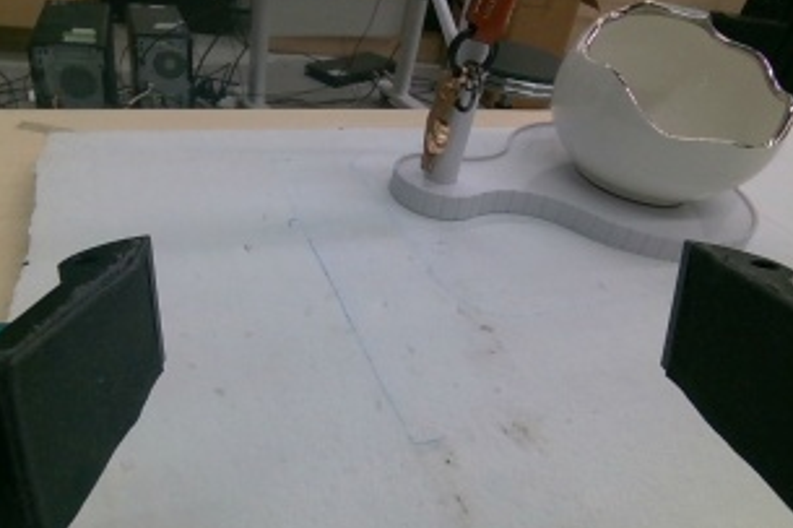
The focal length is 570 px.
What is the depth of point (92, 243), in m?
0.26
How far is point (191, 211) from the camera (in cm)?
29.4
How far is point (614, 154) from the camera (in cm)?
32.8
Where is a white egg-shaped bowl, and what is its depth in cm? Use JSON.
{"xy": [672, 105], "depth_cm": 39.4}
